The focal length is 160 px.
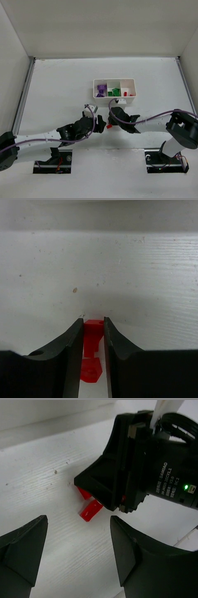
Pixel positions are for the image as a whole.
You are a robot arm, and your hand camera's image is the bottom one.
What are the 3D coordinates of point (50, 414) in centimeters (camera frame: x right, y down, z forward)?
(-7.4, -12.8, 23.8)

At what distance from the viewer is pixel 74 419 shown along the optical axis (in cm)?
27.3

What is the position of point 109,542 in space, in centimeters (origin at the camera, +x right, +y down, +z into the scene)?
(1.7, 6.9, 25.3)

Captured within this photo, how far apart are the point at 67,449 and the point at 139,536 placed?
205mm

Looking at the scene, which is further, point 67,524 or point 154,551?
point 67,524

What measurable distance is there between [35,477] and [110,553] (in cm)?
16.1

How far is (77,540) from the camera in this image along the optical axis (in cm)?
23.2

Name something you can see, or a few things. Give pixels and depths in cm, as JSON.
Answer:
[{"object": "tray", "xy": [37, 414], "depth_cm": 22.1}, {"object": "red lego", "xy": [90, 510], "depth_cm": 24.1}]

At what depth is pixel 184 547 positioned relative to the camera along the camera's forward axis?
313mm

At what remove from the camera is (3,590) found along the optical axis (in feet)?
0.228

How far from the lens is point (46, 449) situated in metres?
0.242

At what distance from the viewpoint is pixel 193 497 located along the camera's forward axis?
138mm

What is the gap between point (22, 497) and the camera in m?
0.213

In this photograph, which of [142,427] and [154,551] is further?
[142,427]

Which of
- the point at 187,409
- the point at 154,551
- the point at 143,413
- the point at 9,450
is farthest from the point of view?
the point at 187,409

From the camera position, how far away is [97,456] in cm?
27.7

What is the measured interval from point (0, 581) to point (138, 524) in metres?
0.245
